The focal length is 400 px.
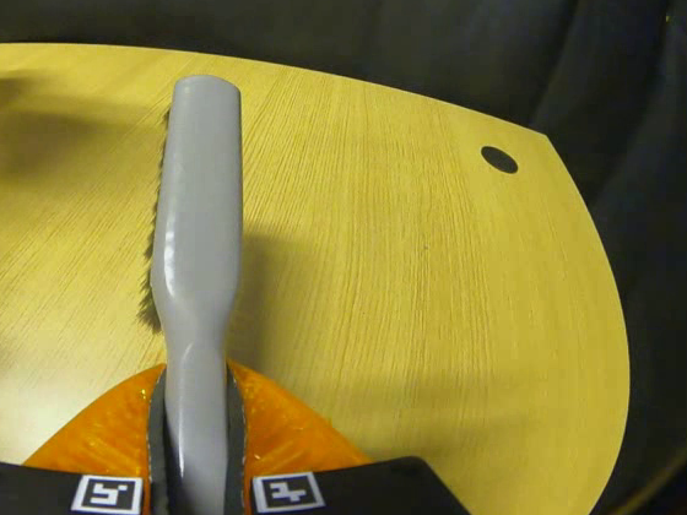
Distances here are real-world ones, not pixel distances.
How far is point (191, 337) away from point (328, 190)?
9.22 inches

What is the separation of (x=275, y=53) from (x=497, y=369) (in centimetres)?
54.1

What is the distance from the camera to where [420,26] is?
19.18 inches

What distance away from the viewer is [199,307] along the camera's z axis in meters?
0.117

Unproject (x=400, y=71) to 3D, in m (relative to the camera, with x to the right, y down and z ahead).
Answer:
(0.108, -0.302, 0.548)

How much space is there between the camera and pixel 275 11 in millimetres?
479

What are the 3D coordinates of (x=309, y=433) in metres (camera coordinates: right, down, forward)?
(-0.005, 0.054, 0.102)

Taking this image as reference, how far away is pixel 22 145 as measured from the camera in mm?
270

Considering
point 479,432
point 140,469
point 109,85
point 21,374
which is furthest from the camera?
point 109,85

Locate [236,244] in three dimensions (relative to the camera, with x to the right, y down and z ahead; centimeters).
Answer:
(-3.6, -0.5, 13.2)

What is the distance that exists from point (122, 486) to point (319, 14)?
609 mm

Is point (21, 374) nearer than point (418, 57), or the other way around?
point (21, 374)

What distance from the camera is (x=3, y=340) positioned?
16.5 cm

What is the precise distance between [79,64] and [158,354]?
47.3 cm

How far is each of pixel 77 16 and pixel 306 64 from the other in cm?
38.7

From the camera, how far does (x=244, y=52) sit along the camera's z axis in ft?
1.726

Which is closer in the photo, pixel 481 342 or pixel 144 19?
pixel 481 342

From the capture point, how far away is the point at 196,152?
5.36 inches

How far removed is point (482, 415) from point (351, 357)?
0.102 meters

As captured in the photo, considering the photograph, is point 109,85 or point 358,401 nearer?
point 358,401

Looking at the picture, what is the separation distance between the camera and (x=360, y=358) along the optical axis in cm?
23.4

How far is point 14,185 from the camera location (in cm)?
23.9

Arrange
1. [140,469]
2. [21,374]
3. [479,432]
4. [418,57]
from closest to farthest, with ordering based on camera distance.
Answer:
1. [140,469]
2. [21,374]
3. [479,432]
4. [418,57]
